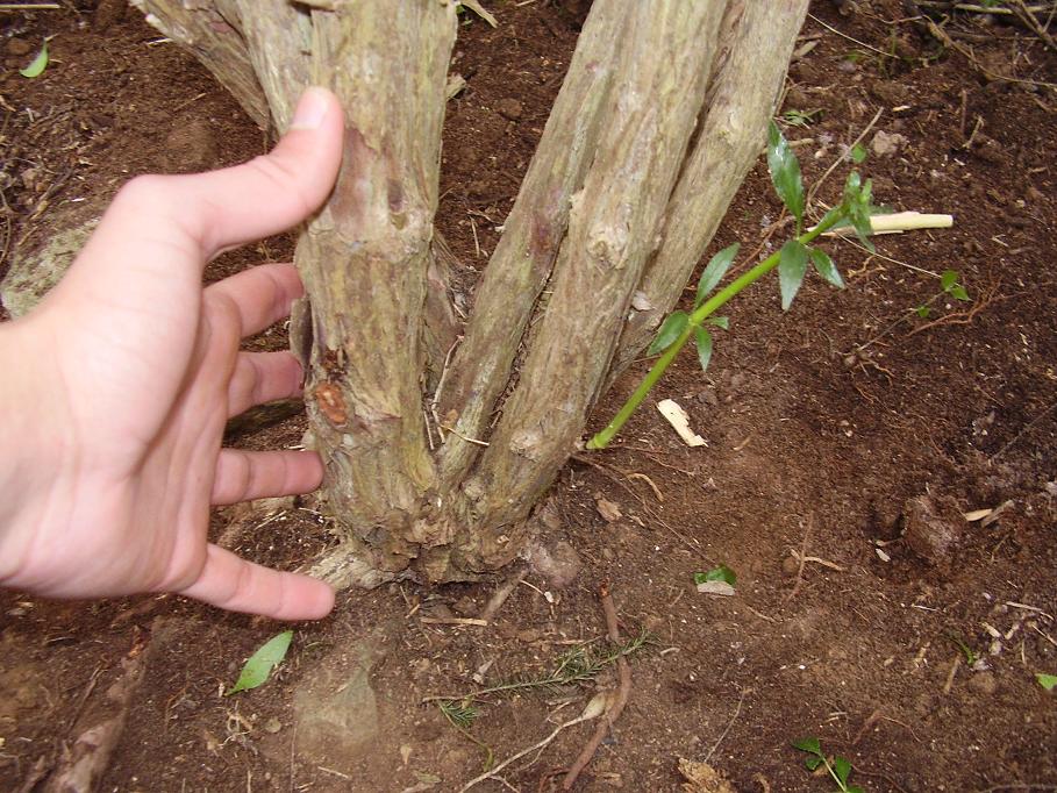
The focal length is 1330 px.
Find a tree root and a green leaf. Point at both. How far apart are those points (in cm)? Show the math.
Tree root: at (615, 704), depth ≈ 52.6 cm
Green leaf: at (785, 172), depth ≈ 43.4 cm
Offset in the image plane ≈ 20.1 cm
Depth offset = 52.6 − 43.4 = 9.2 cm
Straight-line distance = √(offset in the image plane² + depth offset²) = √(20.1² + 9.2²) = 22.1 cm
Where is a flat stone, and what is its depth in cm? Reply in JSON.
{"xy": [340, 707], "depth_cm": 52.3}
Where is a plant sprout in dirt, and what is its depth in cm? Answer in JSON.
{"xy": [780, 261], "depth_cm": 42.3}
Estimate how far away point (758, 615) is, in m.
0.555
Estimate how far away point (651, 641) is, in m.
0.544
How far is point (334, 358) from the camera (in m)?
0.443
